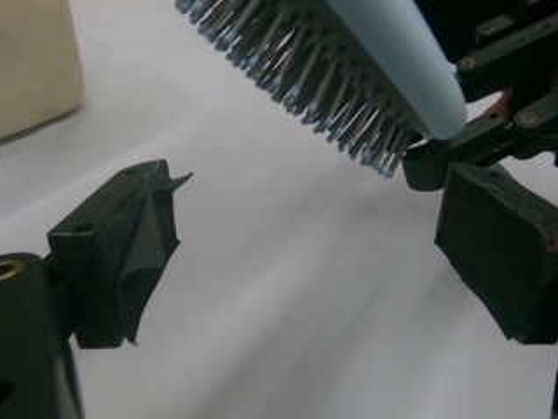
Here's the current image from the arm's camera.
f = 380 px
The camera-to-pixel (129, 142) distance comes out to 9.8 inches.
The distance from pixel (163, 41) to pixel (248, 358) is 11.2 inches.
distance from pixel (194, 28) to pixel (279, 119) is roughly 5.7 inches
